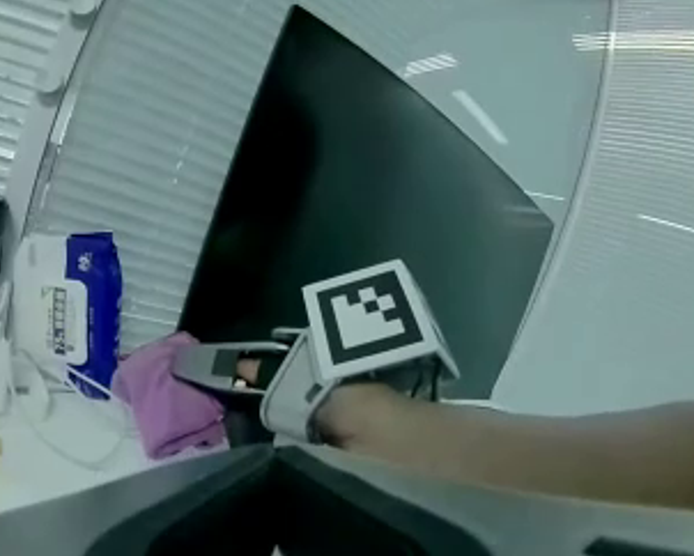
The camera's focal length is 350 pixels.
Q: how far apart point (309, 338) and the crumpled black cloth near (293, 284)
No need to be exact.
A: There isn't a crumpled black cloth in this view.
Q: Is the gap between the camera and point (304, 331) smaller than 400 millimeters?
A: Yep.
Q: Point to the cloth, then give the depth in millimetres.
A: (155, 394), 227 millimeters
